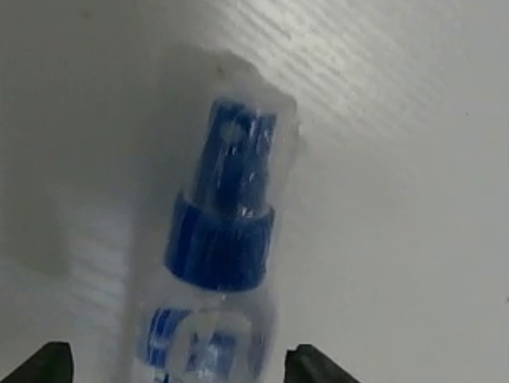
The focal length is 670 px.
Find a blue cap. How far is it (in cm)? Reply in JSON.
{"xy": [223, 220], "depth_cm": 13.6}
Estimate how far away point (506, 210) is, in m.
0.17
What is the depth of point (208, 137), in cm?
13.4
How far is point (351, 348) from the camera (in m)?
0.18
